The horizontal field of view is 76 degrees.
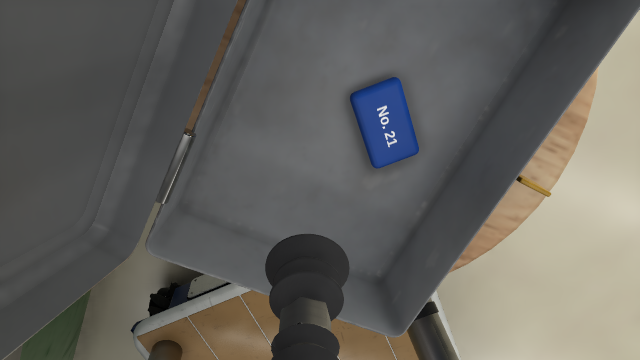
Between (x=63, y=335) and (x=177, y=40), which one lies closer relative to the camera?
(x=177, y=40)

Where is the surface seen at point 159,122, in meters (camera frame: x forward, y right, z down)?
(0.193, -0.075, -0.027)

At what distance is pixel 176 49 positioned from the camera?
0.182 m

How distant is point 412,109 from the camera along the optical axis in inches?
10.12

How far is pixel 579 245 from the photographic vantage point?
0.890 metres

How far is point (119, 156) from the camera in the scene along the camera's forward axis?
7.78 inches

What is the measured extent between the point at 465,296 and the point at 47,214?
0.895m

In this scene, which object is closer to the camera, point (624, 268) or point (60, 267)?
point (60, 267)

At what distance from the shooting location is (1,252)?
0.508 feet

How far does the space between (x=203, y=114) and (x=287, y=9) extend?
3.10 inches

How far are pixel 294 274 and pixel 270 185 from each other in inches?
6.49

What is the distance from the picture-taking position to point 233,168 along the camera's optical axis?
0.260 metres

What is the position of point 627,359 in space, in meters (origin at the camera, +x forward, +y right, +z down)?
(1.052, 0.785, 0.458)

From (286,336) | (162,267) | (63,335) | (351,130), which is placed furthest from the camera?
(162,267)

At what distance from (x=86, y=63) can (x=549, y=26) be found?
0.244m

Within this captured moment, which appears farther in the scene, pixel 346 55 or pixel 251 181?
pixel 251 181

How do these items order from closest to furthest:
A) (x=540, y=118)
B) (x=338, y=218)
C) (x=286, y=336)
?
(x=286, y=336)
(x=540, y=118)
(x=338, y=218)

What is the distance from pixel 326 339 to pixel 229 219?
0.191m

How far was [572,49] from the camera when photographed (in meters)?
0.223

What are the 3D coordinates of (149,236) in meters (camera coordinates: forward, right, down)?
(0.219, -0.090, 0.030)

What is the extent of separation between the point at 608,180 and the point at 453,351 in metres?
0.531

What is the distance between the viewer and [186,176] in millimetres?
240

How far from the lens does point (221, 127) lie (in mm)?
249
